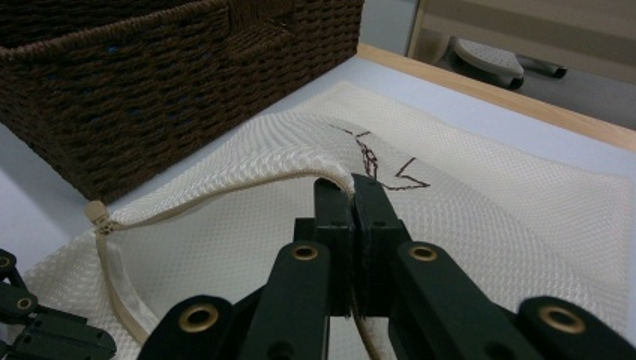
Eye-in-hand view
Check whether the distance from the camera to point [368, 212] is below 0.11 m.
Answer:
Yes.
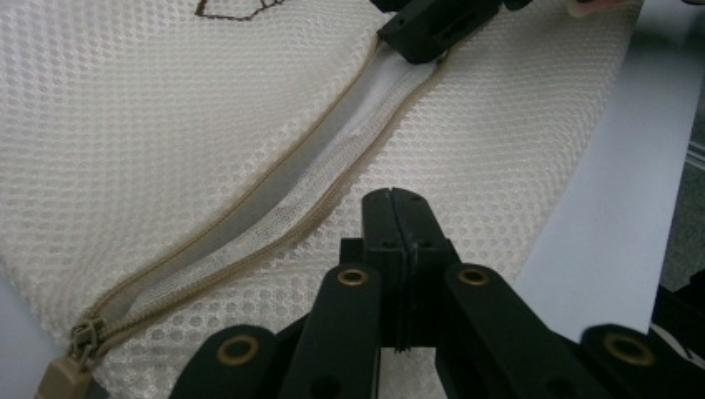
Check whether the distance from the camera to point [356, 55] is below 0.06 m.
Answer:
No.
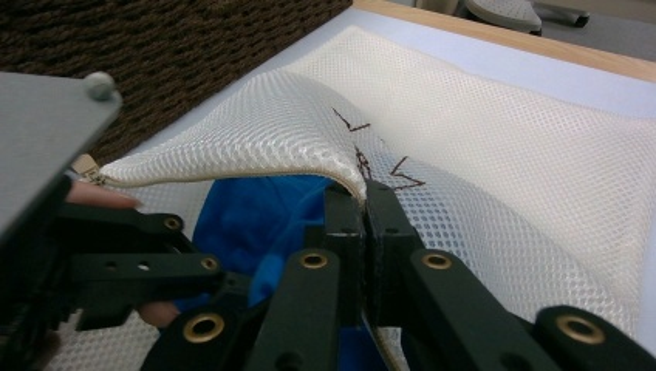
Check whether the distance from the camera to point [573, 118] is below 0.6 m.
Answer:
Yes.
